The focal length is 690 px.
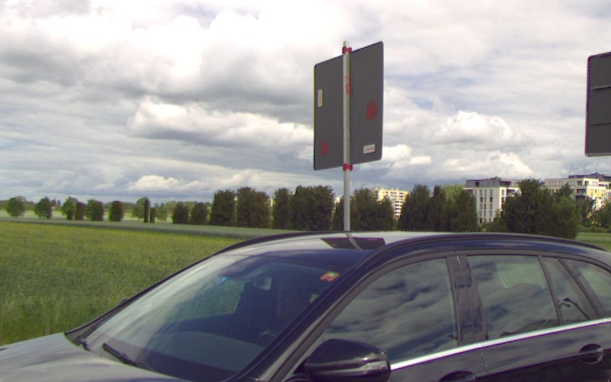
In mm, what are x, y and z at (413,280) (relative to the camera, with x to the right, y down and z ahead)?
(499, 394, 3144)

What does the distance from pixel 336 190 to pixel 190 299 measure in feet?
246

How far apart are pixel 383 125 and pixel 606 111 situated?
6.62 m

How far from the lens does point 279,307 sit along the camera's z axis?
3928 mm

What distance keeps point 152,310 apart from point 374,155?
293 centimetres

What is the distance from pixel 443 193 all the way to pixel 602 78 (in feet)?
176

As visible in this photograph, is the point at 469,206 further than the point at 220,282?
Yes

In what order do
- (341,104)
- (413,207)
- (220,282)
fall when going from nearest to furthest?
(220,282) → (341,104) → (413,207)

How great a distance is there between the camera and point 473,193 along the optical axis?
2411 inches

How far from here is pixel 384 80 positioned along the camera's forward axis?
598cm

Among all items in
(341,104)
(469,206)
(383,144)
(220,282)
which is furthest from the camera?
(469,206)

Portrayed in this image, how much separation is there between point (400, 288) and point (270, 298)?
35.9 inches

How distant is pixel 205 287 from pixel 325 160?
3095 mm

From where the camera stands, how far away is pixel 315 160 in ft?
22.0

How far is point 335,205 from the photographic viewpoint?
247 feet

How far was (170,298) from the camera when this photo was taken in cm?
353

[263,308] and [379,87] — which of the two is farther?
[379,87]

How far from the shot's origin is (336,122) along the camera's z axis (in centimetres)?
646

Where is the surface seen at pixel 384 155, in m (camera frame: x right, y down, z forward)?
(0.68, -0.29, 5.90)

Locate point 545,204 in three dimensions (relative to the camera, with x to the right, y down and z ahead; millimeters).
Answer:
(18917, 983, 53481)

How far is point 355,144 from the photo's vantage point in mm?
6262

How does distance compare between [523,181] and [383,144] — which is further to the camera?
[523,181]

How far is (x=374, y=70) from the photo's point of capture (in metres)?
6.12
